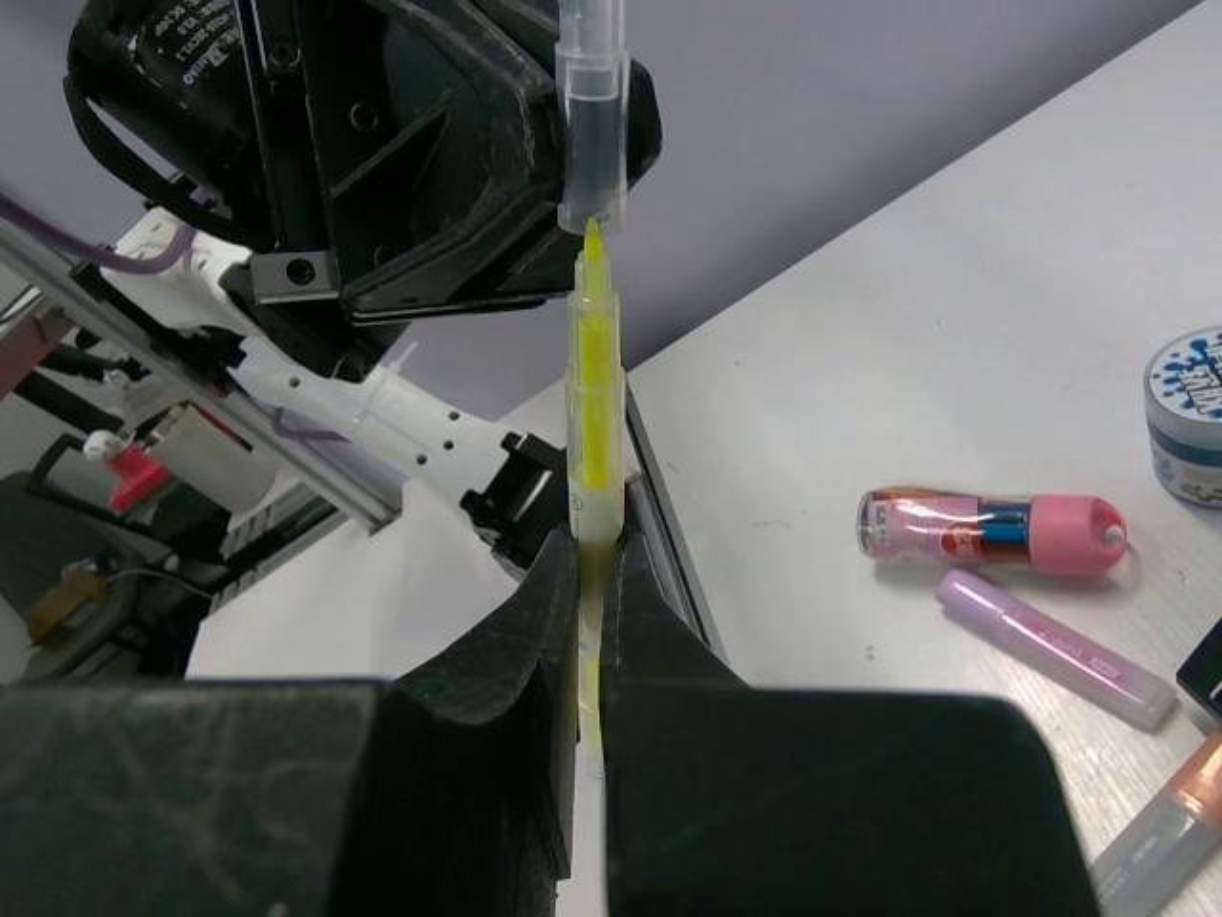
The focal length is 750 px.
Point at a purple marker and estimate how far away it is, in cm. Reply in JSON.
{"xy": [1096, 673], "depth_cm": 35.3}
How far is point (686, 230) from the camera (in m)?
0.717
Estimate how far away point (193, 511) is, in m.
1.642
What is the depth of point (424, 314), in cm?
17.2
